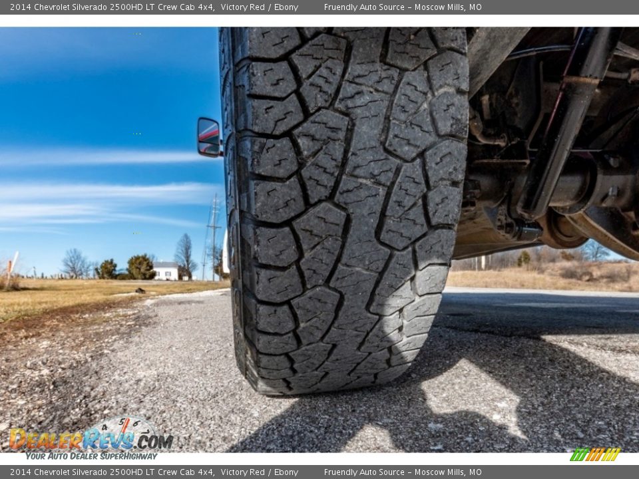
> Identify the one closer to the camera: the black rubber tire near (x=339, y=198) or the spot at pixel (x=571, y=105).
the black rubber tire near (x=339, y=198)
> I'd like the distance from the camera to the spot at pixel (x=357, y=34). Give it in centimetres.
Roughly 51.6 centimetres from the viewpoint.
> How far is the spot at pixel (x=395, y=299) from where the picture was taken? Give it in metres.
I'd say 0.595 metres.
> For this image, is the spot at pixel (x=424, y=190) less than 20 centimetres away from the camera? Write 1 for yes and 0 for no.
0
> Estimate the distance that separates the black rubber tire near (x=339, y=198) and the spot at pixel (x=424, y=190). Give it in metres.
approx 0.108 metres
